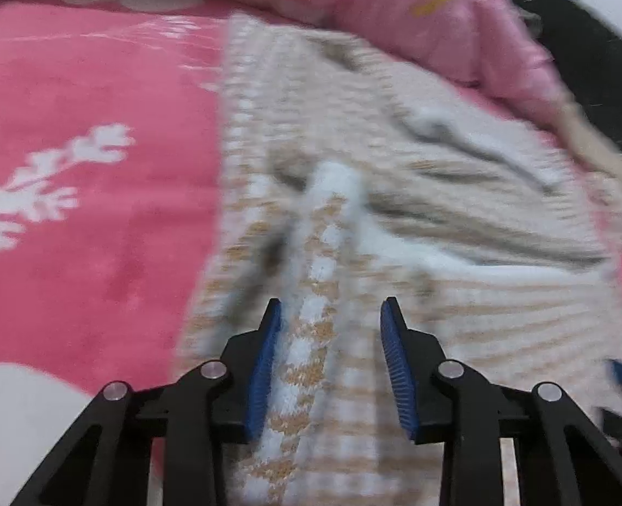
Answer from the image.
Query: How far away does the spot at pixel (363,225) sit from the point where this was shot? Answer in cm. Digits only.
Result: 15.0
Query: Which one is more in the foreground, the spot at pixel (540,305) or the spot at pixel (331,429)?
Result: spot at pixel (331,429)
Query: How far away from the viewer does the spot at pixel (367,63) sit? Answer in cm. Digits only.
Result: 24.4
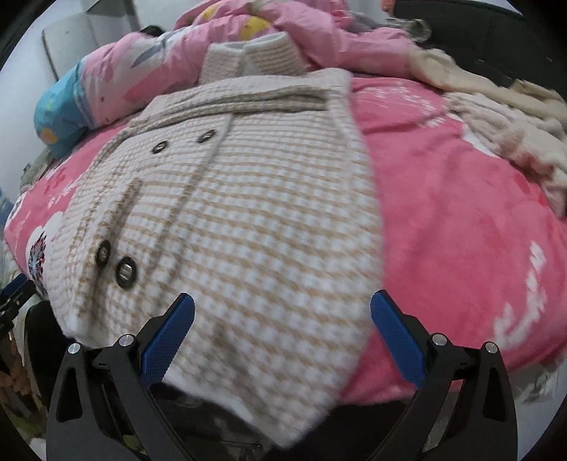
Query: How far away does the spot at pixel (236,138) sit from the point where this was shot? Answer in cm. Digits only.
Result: 23.2
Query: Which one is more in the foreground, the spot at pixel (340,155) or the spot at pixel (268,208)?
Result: spot at pixel (268,208)
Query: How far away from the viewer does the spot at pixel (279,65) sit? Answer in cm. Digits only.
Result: 34.4
